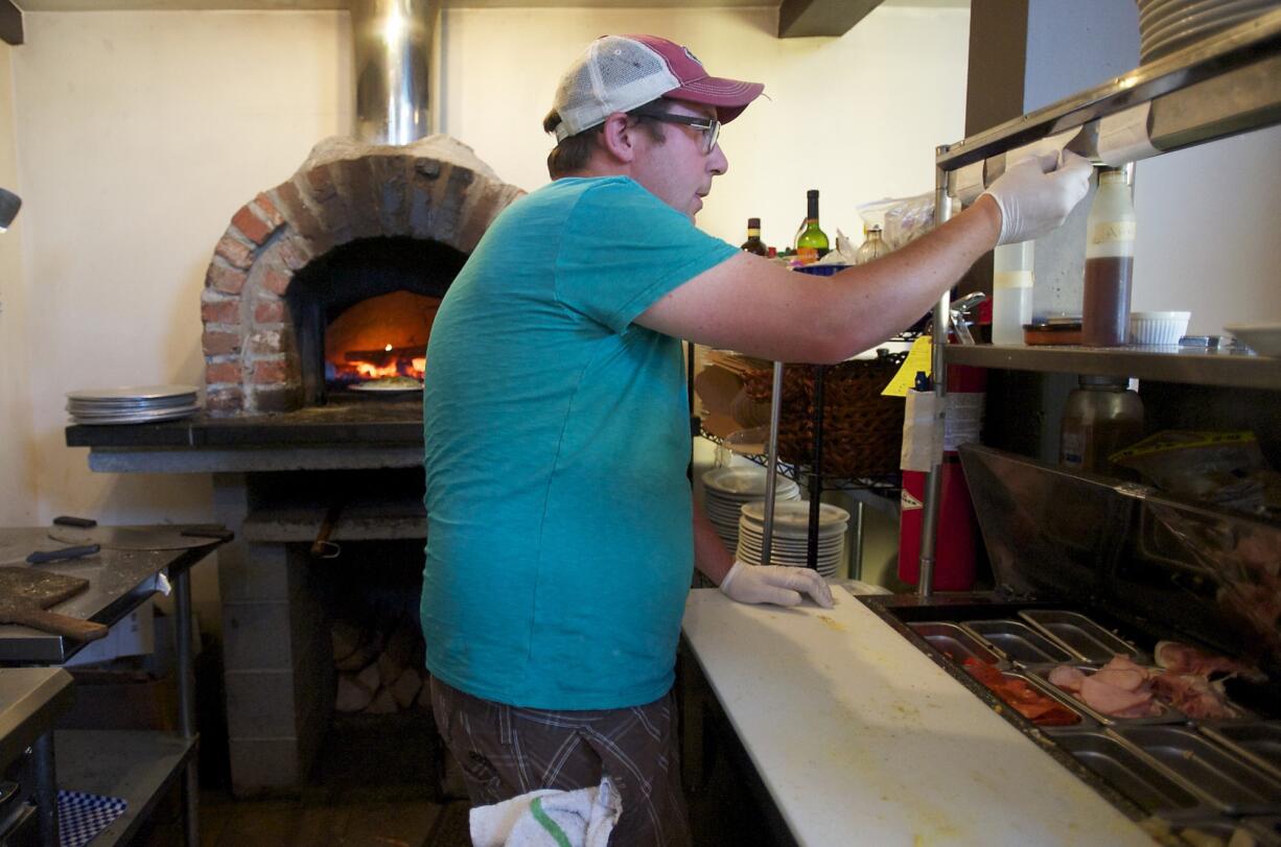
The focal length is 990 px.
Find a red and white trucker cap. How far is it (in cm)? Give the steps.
Location: (639, 83)
Endpoints: (557, 87), (758, 83)
Apparent size = sqrt((758 - 557)**2 + (87 - 83)**2) = 201 px
Real size ~ 24.2 cm
Distance from the camera = focal length * real size / apparent size = 990 * 24.2 / 201 = 119.2 cm
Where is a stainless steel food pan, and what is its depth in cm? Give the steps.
Location: (1128, 773)
Endpoints: (1053, 733), (1211, 813)
Apparent size = sqrt((1211 - 1053)**2 + (813 - 733)**2) = 177 px
Real size ~ 18.2 cm
Distance from the camera = focal length * real size / apparent size = 990 * 18.2 / 177 = 101.8 cm
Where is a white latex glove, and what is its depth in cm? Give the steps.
Location: (774, 585)
Endpoints: (721, 580), (831, 590)
Apparent size = sqrt((831 - 721)**2 + (590 - 580)**2) = 110 px
Real size ~ 16.0 cm
Distance from the camera = focal length * real size / apparent size = 990 * 16.0 / 110 = 144.0 cm
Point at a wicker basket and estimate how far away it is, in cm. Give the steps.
Location: (842, 417)
Endpoints: (744, 386), (902, 437)
Apparent size = sqrt((902 - 744)**2 + (437 - 386)**2) = 166 px
Real size ~ 27.9 cm
Distance from the camera = focal length * real size / apparent size = 990 * 27.9 / 166 = 166.4 cm
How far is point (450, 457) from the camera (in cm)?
118.9
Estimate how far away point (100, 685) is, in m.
2.239
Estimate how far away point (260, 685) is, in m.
2.340
